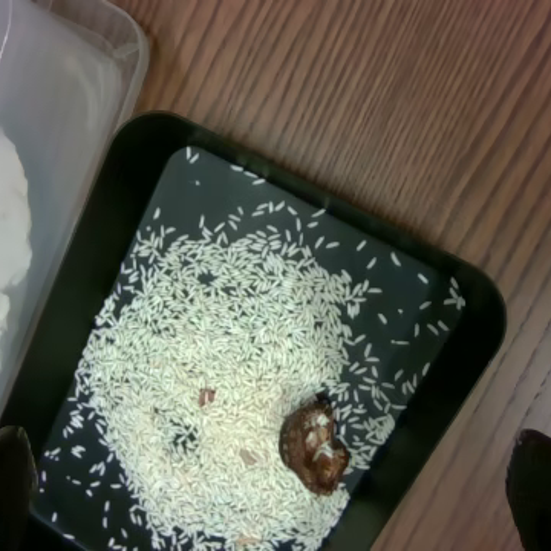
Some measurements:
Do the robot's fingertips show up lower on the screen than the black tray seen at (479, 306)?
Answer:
yes
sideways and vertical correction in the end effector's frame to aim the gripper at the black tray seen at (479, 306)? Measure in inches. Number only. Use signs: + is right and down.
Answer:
(3.8, 1.4)
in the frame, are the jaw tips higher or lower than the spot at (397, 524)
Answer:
higher
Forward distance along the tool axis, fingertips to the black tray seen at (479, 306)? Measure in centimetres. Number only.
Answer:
12.9
